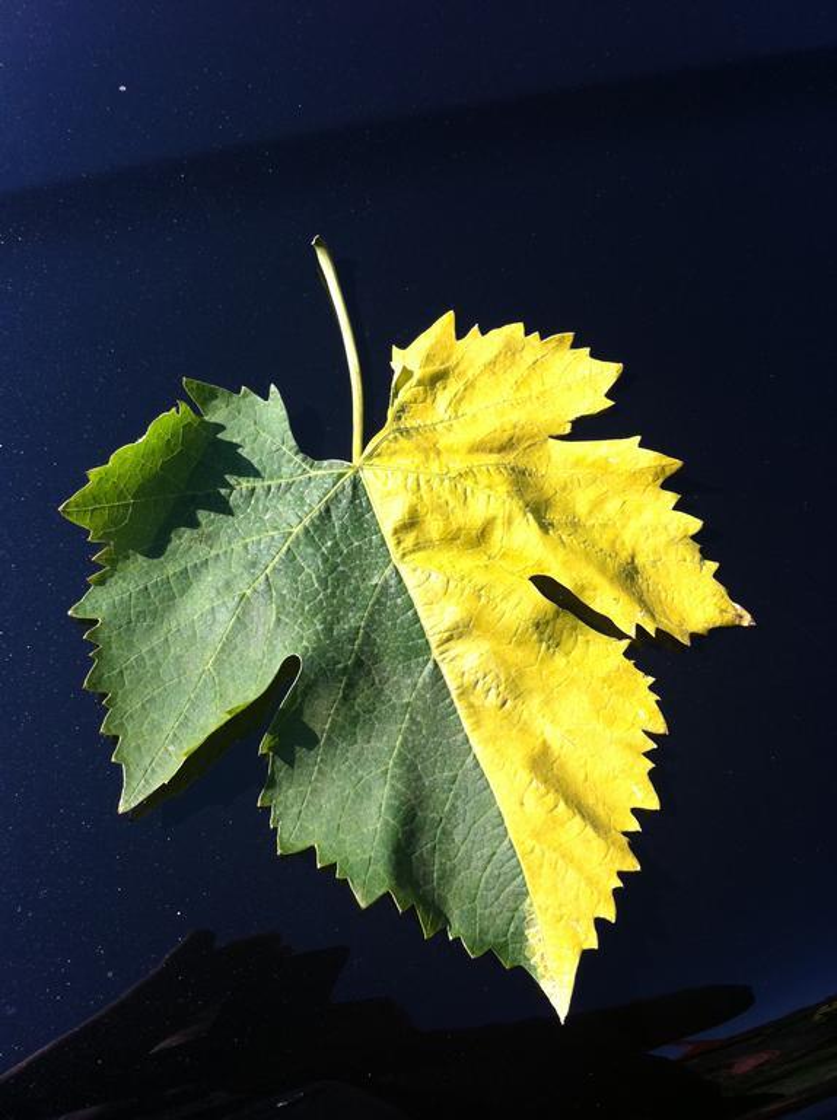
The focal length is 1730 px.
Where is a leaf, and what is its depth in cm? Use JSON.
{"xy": [413, 629], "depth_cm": 30.8}
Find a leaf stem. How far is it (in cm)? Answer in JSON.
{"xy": [346, 344], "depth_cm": 32.8}
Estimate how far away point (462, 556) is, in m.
0.314
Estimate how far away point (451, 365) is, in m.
0.323
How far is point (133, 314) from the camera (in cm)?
32.8
